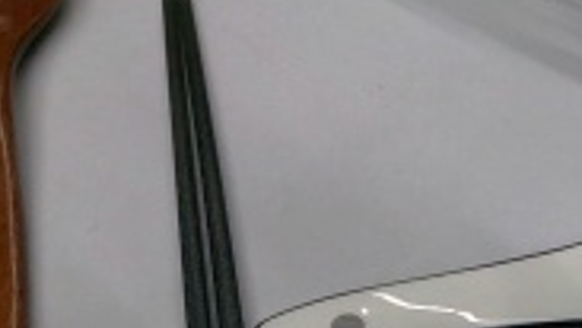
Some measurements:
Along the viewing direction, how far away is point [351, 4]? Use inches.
Estimated at 8.4 inches.
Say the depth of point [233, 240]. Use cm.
Point [233, 240] sits about 15.8 centimeters away.
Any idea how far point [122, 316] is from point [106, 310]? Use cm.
Somewhere around 0.4 centimeters.
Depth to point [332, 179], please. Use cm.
It's roughly 16.9 centimeters from the lens.
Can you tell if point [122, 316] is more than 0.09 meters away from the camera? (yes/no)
Yes.
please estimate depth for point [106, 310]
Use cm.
Roughly 14.6 centimeters.
